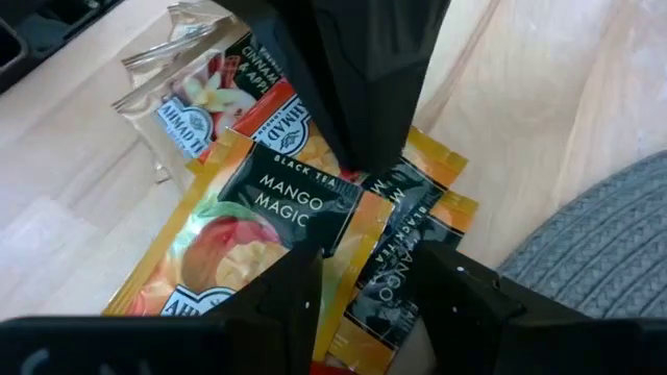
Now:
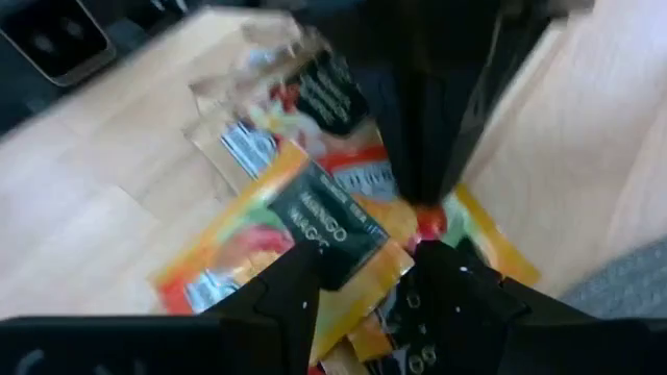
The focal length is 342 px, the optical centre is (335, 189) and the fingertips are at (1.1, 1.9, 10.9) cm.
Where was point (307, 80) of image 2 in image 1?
[249, 51]
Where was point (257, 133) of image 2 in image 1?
[193, 108]
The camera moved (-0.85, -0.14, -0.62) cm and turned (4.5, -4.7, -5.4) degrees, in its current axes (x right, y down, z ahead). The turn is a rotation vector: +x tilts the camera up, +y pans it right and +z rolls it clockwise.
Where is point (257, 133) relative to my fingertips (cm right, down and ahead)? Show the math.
In image 1: (193, 108)
Lens distortion: small
With the camera's turn undone = (193, 108) rotated by (-4.5, 4.7, 5.4) degrees = (233, 127)
Shift in x = 233 − 257 = -24 px
Pixels from centre = 233 − 335 = -102 px
Depth = (focal length × move right − pixels from centre × move ahead) ÷ shift = (342 × (-0.85) − (-102) × (-0.62)) ÷ (-24) = (-290.7 − 63.24) ÷ (-24) = -353.94 ÷ (-24) = 14.7 cm
Right of the camera = (x − centre x) × depth ÷ focal length = (257 − 335) × 14.7 ÷ 342 = -3.4 cm
Down from the camera = (y − centre y) × depth ÷ focal length = (133 − 189) × 14.7 ÷ 342 = -2.4 cm
From the fingertips = (right, down, depth) − fingertips = (-3.4, -2.4, 14.7) − (1.1, 1.9, 10.9) = (-4.5, -4.3, 3.8) cm
Between the fingers? no
